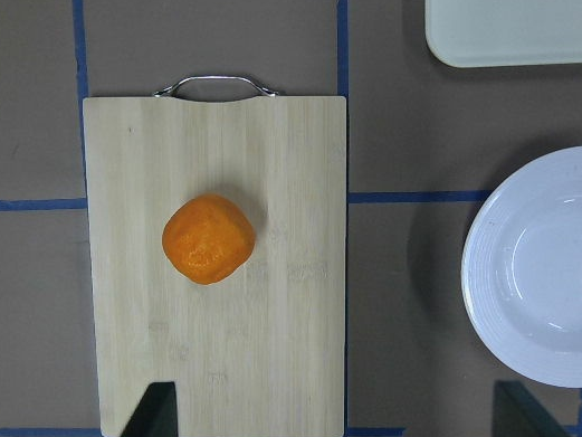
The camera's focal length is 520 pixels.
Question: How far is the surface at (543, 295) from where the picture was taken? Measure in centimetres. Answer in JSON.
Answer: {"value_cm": 49.5}

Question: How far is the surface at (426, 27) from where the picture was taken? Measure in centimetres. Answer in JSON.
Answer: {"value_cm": 46.0}

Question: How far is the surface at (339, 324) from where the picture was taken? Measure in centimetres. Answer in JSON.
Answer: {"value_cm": 50.2}

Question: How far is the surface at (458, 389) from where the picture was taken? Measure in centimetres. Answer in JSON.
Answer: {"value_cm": 51.7}

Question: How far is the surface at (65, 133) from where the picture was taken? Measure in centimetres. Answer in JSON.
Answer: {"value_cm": 49.2}

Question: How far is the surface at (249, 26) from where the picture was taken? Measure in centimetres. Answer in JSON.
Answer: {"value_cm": 47.3}

